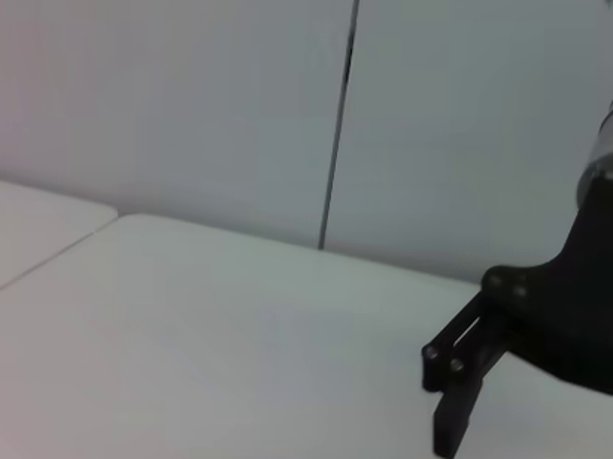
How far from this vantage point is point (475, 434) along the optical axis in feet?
1.92

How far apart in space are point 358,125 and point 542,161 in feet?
0.55

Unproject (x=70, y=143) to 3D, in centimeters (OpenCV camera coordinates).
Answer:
(-23.2, -8.5, 91.0)

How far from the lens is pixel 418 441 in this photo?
1.858ft

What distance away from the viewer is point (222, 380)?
608 millimetres

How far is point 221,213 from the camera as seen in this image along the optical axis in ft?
2.93

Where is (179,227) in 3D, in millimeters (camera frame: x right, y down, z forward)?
(-121, -2, 872)

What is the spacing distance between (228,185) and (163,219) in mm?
71

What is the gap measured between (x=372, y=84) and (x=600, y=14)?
20.4 centimetres

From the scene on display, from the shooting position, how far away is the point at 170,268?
0.78m

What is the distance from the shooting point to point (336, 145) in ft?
2.76

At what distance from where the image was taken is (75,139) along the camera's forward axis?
35.72 inches

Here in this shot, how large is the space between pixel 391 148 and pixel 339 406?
306mm

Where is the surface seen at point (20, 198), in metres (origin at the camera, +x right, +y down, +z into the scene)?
(-0.274, -0.030, 0.890)

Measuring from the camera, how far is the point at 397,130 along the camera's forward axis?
822mm

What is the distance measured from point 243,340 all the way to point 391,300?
0.519 feet

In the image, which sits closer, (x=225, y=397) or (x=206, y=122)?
(x=225, y=397)

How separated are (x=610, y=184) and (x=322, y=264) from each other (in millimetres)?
490

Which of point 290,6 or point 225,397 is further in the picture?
point 290,6

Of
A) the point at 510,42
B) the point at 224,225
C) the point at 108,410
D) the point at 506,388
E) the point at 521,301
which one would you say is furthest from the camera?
the point at 224,225

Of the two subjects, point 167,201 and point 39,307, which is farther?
point 167,201

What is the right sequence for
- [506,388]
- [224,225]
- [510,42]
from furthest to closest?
[224,225] → [510,42] → [506,388]

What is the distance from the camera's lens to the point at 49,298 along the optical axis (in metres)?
0.69
